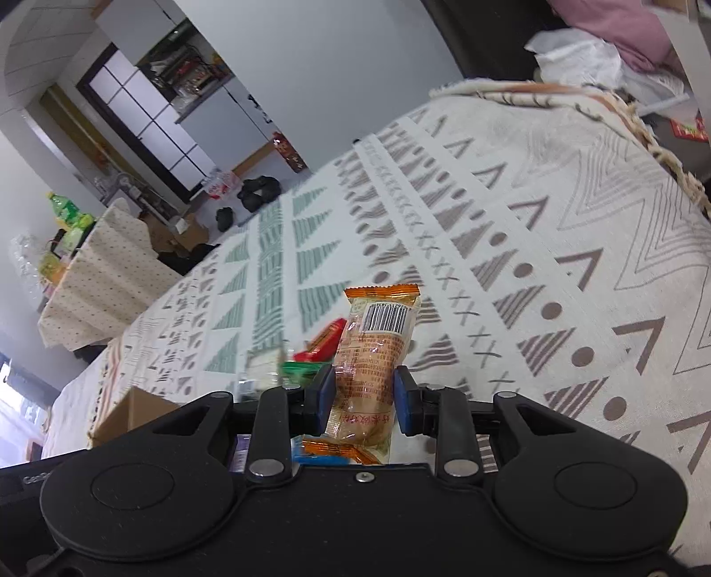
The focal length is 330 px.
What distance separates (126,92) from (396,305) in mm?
3429

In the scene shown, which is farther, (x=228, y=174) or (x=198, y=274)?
(x=228, y=174)

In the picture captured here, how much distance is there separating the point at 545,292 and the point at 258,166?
8.252ft

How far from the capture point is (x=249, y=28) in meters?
0.986

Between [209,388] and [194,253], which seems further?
[194,253]

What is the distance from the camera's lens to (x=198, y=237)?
6.257ft

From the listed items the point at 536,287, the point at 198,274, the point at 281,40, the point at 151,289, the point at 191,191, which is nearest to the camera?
the point at 536,287

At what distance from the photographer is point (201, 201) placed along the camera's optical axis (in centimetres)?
266.6

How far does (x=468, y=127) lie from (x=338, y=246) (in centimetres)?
24.0

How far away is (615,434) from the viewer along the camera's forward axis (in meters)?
0.144

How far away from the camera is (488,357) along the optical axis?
0.227 meters

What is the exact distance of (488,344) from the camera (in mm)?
233

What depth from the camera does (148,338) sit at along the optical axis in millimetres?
618

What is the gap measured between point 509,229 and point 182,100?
283.3 cm

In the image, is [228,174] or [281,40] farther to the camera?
[228,174]

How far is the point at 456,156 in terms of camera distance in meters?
0.382

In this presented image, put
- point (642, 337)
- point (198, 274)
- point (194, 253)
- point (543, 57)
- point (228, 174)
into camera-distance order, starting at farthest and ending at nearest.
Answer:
point (228, 174)
point (194, 253)
point (198, 274)
point (543, 57)
point (642, 337)

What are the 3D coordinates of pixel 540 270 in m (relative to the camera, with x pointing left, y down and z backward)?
(-0.141, -0.017, -0.239)

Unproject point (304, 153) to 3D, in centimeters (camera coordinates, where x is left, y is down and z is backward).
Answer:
(28.8, -66.1, -146.6)

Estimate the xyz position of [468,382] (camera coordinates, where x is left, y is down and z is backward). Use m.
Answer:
(-0.074, 0.065, -0.224)

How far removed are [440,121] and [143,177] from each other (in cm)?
325.4

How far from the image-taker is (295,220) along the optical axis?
0.515 meters

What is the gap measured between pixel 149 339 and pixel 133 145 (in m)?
2.907
